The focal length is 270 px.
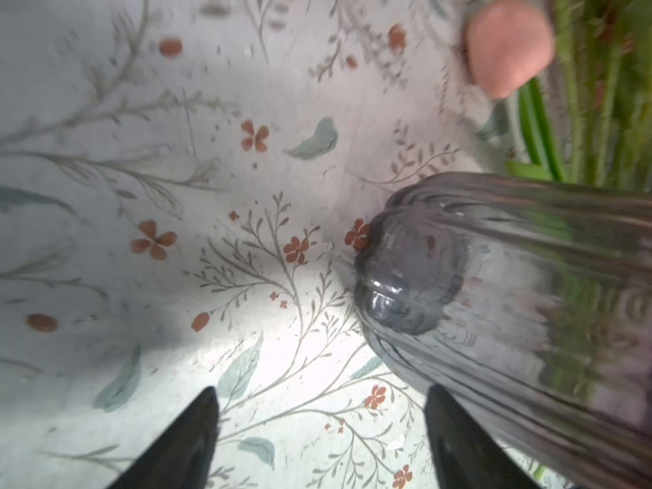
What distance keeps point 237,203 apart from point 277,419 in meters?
0.10

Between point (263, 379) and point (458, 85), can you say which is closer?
point (263, 379)

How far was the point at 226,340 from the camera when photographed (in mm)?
121

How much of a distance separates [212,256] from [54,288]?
5.1 cm

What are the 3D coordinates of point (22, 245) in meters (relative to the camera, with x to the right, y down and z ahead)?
(-0.097, 0.000, 0.085)

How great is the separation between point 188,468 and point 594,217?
0.423ft

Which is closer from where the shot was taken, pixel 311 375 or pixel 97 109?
pixel 97 109

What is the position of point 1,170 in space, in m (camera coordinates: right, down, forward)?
(-0.098, -0.021, 0.081)

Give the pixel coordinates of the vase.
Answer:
(544, 317)

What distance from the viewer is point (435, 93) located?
0.506 feet

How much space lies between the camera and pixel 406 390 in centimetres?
18.1

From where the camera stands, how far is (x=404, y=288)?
0.356 ft

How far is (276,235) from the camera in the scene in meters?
0.12

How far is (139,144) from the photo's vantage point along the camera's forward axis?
0.314 ft

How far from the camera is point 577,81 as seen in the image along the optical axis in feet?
0.59

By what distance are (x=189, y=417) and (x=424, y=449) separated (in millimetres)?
191

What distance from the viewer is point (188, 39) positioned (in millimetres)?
98
